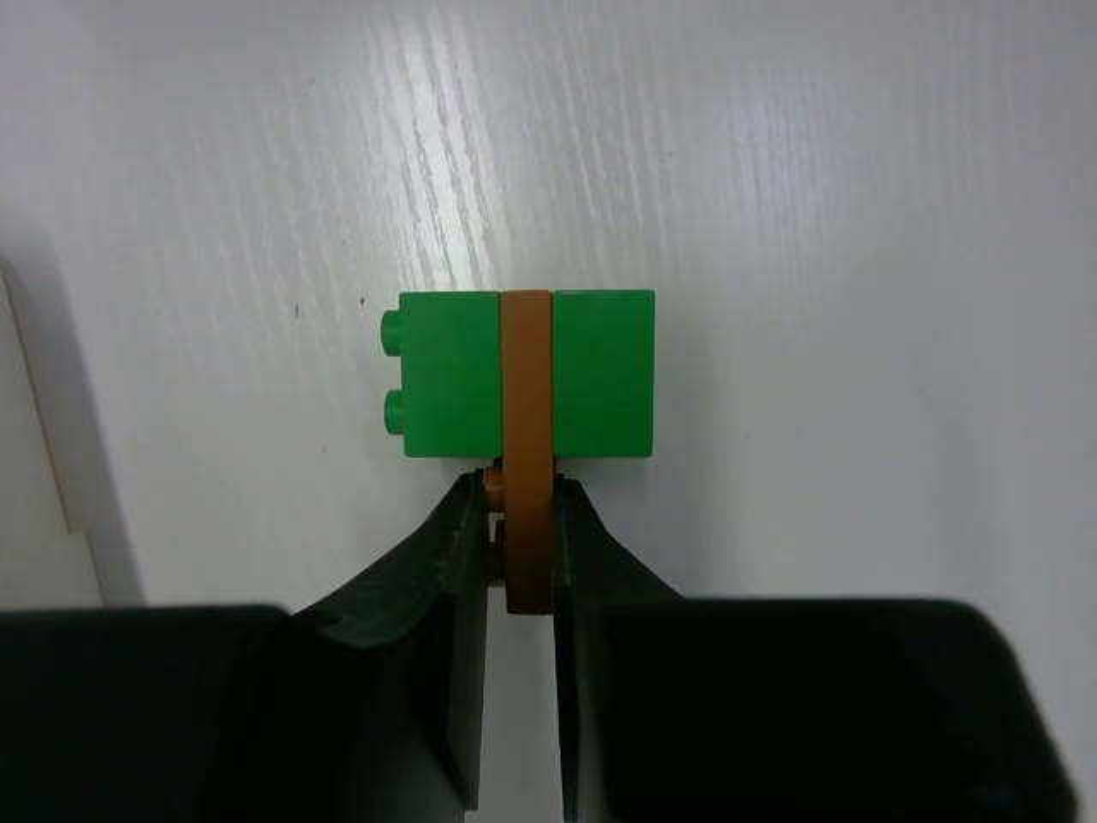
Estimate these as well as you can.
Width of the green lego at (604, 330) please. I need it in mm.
18 mm
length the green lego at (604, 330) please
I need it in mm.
31 mm
